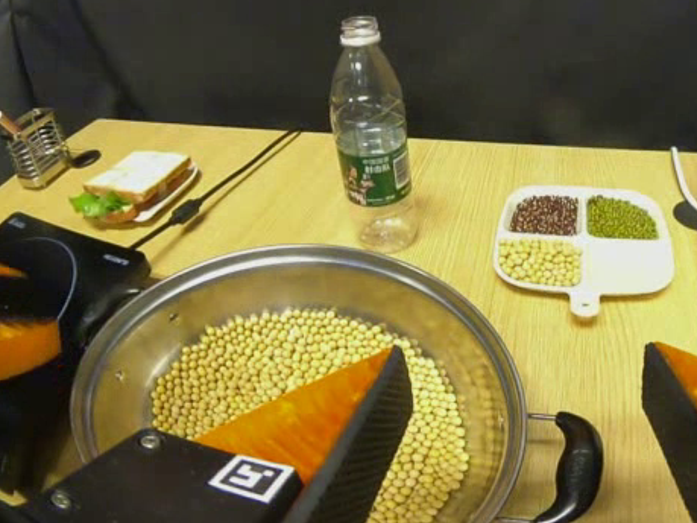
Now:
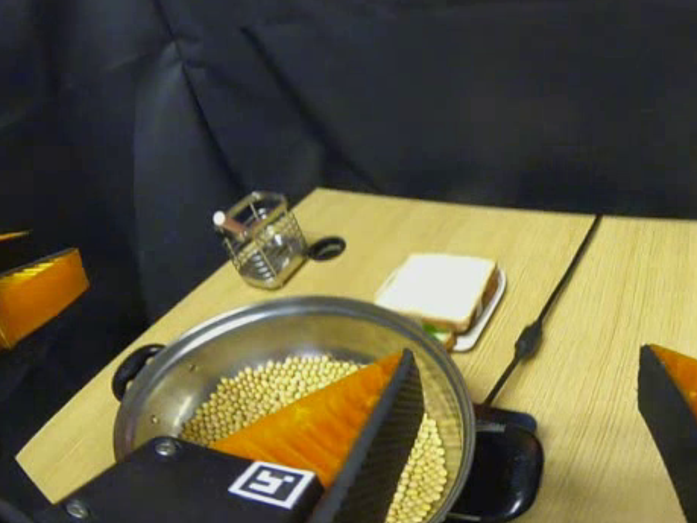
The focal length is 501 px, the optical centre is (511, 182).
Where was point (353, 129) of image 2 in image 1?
[129, 62]
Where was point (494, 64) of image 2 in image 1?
out of view
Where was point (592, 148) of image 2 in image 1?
[292, 72]
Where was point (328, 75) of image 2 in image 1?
[107, 16]
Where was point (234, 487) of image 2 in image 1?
on the gripper
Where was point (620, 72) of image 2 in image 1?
out of view
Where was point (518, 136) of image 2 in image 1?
[235, 63]
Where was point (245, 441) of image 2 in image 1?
on the gripper
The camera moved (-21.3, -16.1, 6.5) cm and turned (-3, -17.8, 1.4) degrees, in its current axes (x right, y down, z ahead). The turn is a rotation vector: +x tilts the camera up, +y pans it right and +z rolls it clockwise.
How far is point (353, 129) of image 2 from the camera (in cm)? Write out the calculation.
In image 1: (129, 62)
Lens distortion: too large to triangulate
Depth by eye ≈ 75.0 cm
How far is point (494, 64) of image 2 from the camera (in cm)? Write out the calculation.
In image 1: out of view, so can't triangulate
Depth by eye ≈ 61.5 cm
